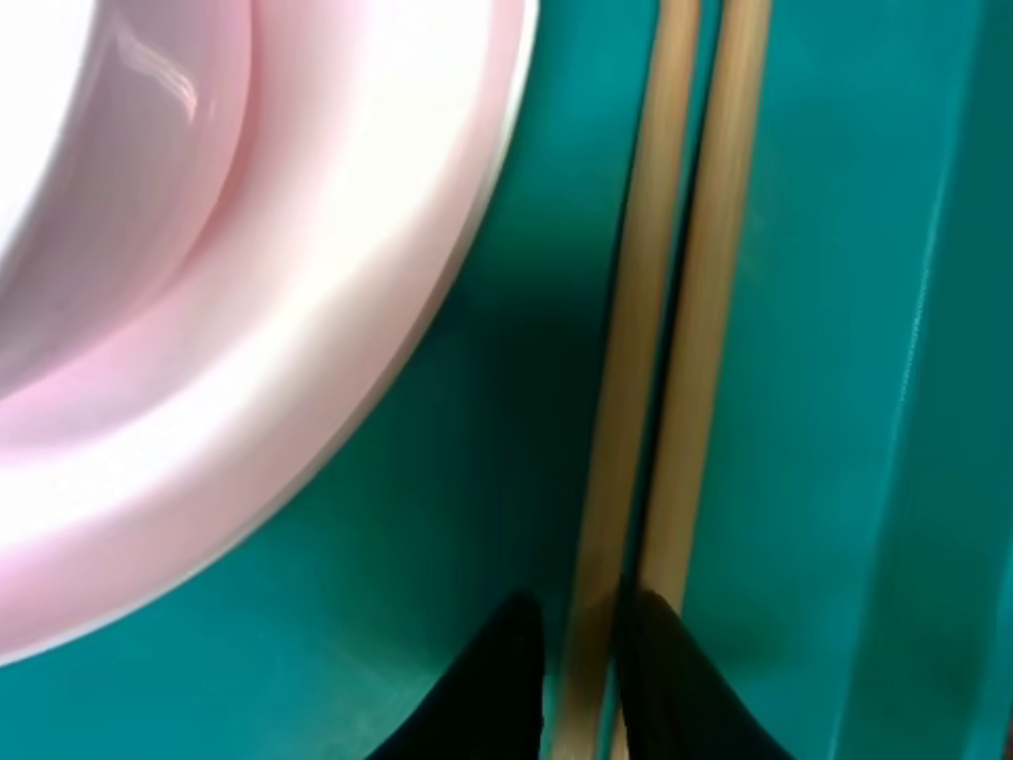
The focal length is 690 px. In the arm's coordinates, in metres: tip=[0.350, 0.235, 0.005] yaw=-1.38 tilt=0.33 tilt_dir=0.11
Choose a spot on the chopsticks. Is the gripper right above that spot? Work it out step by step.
Chopsticks: at (703, 321)
Spot straight below the gripper: (578, 619)
Gap right in the image ≈ 0.017 m
Gap up in the image ≈ 0.042 m
Image right, in the arm's axes = (cos(yaw), sin(yaw)) = (cos(-1.38), sin(-1.38)) = (0.190, -0.982)
Image up, in the arm's axes = (-sin(yaw), cos(yaw)) = (0.982, 0.190)
Move = gap right × image right + gap up × image up = 0.017 × (0.190, -0.982) + 0.042 × (0.982, 0.190) = (0.044, -0.009) m
New position = tip + move = (0.350, 0.235) + (0.044, -0.009) = (0.394, 0.226) m
Length of the move = √(0.044² + (-0.009)²) = 0.045 m
Lined up (within 0.02 m)? 0.045 ≥ 0.02, so no
